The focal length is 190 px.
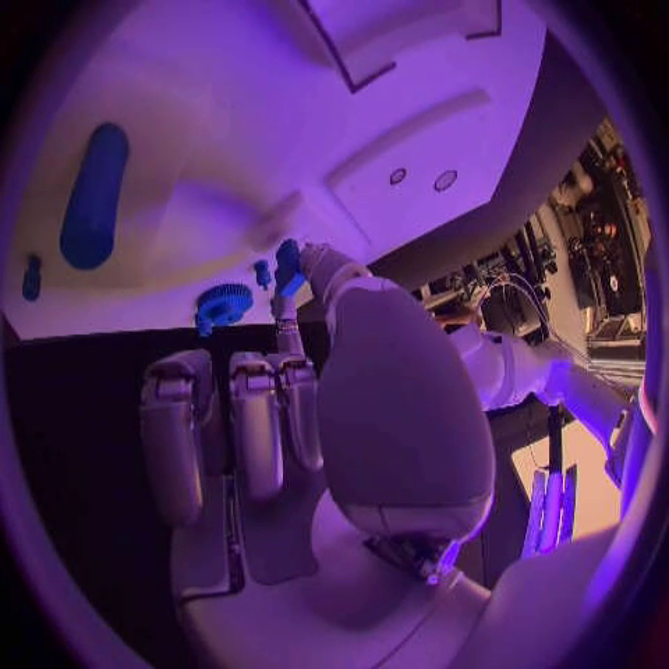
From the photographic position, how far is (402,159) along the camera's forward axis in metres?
0.09

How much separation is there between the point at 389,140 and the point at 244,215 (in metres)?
0.10

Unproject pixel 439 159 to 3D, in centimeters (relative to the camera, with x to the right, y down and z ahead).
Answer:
(7.8, -9.8, 9.7)

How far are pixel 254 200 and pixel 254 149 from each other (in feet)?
0.10

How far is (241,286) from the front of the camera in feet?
0.59

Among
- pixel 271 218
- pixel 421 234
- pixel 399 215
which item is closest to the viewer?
pixel 271 218

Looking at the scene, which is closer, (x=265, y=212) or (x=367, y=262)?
(x=265, y=212)

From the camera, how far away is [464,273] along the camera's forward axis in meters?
1.10

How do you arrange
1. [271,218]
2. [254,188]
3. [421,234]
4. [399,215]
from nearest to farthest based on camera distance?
[254,188], [271,218], [399,215], [421,234]

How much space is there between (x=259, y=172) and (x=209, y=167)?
0.03 m

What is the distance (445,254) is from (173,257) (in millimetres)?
424

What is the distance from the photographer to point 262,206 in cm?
10.6

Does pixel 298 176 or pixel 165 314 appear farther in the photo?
pixel 165 314

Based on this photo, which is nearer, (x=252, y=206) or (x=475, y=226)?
(x=252, y=206)

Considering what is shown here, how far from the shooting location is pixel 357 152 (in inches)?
3.62

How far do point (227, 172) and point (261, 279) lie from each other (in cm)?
9.2

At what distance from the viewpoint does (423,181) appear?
0.384ft

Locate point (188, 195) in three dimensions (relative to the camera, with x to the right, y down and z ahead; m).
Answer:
(-0.074, -0.058, 0.073)

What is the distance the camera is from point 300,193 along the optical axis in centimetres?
10.8

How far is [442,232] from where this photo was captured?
23.1cm

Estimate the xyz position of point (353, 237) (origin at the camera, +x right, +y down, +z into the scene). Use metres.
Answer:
(0.023, -0.073, 0.172)

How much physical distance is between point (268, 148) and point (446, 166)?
4.96 inches

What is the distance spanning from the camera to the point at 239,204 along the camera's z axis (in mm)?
96
